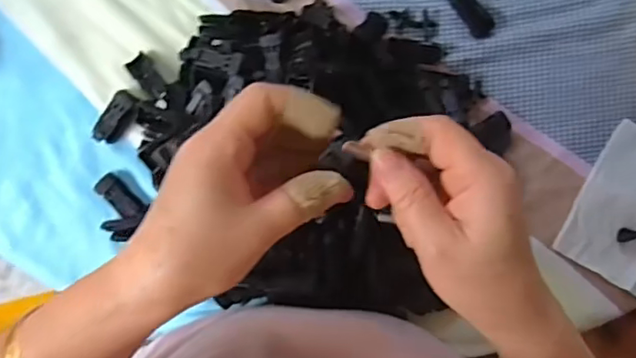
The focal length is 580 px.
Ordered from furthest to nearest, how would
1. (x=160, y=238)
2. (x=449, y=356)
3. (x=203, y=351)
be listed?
(x=449, y=356)
(x=203, y=351)
(x=160, y=238)

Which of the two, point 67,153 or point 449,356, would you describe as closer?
point 449,356

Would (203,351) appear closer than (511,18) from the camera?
Yes

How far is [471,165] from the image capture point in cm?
26.0

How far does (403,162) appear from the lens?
0.272m

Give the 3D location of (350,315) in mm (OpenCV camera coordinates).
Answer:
(26, 103, 443)

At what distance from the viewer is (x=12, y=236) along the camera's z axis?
517 mm

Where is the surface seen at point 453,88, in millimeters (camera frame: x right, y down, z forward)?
(118, -78, 496)

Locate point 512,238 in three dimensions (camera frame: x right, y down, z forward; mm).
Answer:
(87, 26, 253)

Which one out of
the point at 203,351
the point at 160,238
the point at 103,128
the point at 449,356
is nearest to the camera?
the point at 160,238

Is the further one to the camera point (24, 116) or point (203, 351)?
point (24, 116)

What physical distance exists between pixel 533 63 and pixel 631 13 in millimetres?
110

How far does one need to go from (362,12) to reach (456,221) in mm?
307

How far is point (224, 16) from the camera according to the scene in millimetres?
510

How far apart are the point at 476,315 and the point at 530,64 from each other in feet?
1.087

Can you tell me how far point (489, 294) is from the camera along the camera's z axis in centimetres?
25.9

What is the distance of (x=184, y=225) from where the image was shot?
0.255 m

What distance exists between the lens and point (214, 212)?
25.8cm

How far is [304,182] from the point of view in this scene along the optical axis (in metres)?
0.277

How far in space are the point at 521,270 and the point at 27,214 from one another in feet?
1.409

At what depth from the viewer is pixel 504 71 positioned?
0.523 metres

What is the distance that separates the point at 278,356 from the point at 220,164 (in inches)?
4.47

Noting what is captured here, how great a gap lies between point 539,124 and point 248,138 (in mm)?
346
